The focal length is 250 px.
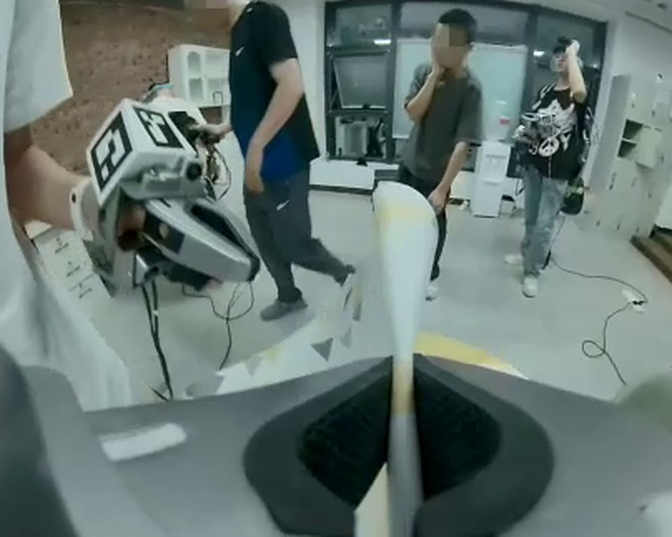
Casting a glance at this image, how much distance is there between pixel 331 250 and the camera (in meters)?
2.289

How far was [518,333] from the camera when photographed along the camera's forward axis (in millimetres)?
1258

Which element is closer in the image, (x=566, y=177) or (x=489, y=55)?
(x=566, y=177)

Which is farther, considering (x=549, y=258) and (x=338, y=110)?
(x=338, y=110)

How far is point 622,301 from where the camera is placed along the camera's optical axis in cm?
114.7

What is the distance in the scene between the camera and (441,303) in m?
1.581

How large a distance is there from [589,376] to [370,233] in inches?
81.85

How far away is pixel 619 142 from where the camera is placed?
1284 millimetres

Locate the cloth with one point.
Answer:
[403,253]

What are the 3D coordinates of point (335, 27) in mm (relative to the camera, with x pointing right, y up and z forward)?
(-216, 3158, 2516)

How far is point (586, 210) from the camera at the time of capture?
6.497 ft

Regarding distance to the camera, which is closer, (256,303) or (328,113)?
(256,303)

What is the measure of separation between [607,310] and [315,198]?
3349mm

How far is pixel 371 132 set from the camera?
10.262 feet

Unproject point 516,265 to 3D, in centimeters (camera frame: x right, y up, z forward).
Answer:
(148.2, -1.2, 174.6)

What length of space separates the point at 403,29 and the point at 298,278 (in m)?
3.176

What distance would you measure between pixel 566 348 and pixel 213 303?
231.7 centimetres

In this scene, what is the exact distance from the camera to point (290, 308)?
5.431ft
